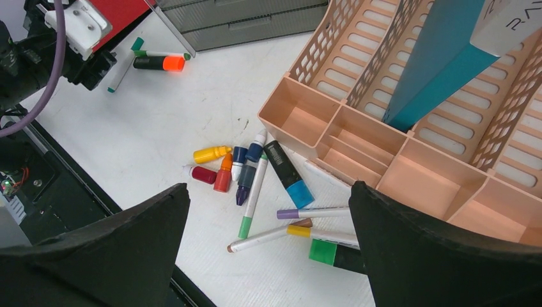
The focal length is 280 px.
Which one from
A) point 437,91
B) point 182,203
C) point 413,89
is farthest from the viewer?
point 413,89

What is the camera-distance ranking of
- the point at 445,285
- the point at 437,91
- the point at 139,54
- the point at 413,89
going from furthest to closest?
the point at 139,54
the point at 413,89
the point at 437,91
the point at 445,285

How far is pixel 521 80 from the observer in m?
0.333

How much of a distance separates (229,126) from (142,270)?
361 mm

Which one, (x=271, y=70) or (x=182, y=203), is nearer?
(x=182, y=203)

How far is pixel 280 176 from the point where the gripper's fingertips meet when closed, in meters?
0.241

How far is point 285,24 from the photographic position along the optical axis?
43.0 cm

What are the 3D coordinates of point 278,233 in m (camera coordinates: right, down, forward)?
(0.010, 0.106, 0.376)

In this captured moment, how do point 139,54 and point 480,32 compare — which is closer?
point 480,32

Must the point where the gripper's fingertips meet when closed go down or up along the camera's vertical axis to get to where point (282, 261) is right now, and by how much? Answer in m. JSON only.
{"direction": "down", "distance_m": 0.125}

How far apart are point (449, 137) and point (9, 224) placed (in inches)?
29.33

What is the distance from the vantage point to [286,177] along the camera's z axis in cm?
38.5

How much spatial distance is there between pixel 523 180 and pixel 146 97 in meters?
0.575

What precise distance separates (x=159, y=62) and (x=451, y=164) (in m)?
0.478

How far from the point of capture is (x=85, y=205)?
47.3 centimetres

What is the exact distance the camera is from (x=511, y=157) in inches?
13.21

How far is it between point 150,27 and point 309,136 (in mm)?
400

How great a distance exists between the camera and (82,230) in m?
0.086

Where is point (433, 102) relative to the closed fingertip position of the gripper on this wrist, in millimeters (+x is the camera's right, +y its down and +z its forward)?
(144, -65, 92)

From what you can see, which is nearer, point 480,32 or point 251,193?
point 480,32

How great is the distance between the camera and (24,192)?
0.507 m

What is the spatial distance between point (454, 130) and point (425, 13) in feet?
0.622

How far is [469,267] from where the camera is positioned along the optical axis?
0.060m

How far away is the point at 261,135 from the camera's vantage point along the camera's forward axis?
0.418m

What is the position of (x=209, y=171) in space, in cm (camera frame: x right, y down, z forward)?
(-9.2, 2.4, 41.5)

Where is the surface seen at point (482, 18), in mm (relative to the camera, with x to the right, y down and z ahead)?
(129, -84, 168)

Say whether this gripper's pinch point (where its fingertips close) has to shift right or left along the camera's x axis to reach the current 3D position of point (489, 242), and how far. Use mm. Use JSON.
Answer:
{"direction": "right", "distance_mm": 58}
